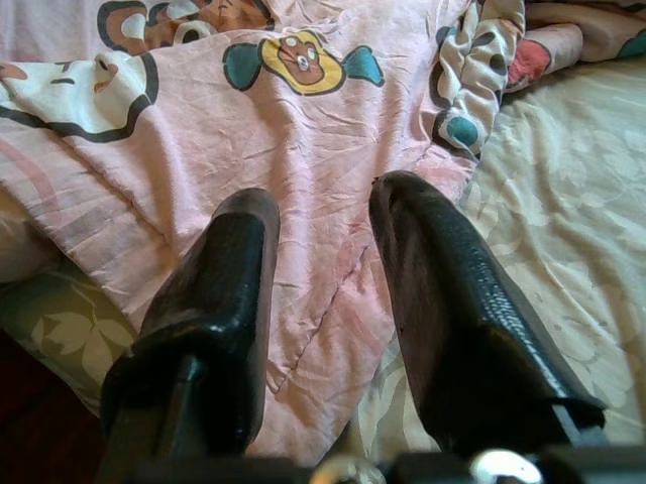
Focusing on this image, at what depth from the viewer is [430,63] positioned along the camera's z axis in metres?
0.385

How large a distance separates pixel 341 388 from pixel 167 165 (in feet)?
0.644

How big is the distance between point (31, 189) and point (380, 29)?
0.332 meters

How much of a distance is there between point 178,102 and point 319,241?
0.164 meters

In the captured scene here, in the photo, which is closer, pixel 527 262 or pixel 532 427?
pixel 532 427

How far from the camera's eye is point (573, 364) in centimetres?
25.9

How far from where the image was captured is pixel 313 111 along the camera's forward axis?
0.333 meters

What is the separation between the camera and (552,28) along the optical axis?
42.5 cm

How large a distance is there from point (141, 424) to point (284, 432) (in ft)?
0.601

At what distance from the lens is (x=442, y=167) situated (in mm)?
330

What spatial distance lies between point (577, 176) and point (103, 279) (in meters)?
0.399

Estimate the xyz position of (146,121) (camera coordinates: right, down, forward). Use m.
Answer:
(-0.130, -0.089, 0.303)

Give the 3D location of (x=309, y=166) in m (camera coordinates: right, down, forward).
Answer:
(-0.008, -0.056, 0.311)

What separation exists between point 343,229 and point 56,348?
238mm

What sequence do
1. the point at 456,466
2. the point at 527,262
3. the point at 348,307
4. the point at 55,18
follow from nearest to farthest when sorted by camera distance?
the point at 456,466
the point at 348,307
the point at 527,262
the point at 55,18

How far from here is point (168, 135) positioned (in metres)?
0.302

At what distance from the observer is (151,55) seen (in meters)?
0.350

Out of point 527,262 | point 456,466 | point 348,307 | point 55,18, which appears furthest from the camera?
point 55,18

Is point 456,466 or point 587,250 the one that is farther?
point 587,250

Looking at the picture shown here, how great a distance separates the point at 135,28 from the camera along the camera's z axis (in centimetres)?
42.9

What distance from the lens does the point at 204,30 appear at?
1.473 feet

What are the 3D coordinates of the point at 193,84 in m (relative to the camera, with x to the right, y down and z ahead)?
(-0.106, -0.131, 0.338)

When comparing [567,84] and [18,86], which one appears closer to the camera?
[18,86]
